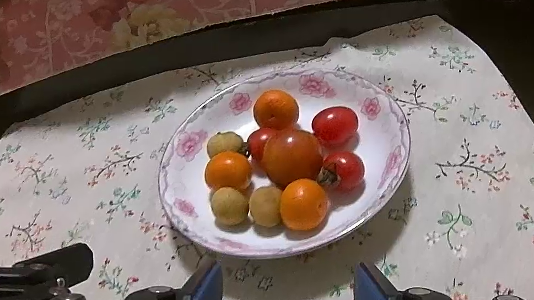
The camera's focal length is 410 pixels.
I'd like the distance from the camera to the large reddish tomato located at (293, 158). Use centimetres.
The camera is 26.4 cm from the large reddish tomato located at (293, 158).

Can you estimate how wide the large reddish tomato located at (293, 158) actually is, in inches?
I'd say 1.7 in.

